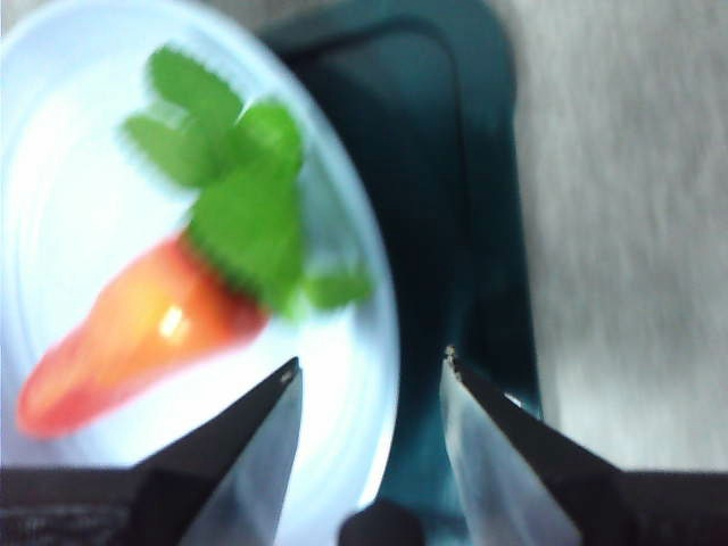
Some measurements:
Question: Is the point at (383, 518) nearer the camera than the point at (354, 300), or is it the reverse?
Answer: Going with the point at (354, 300).

Question: camera to the point at (358, 509) distance pls
Answer: Somewhere near 13.7 cm.

Question: Between the point at (57, 501) and the point at (360, 196), which is further from where the shot was taken?
Answer: the point at (360, 196)

Question: Depth of the point at (514, 278) from the viewer?
Answer: The depth is 13.3 cm.

Question: how about the point at (618, 158), is it farther than 6.1 cm from the camera
Answer: yep

Question: The point at (354, 300) to the point at (383, 518), how far?
Answer: About 7.4 cm, straight-line.

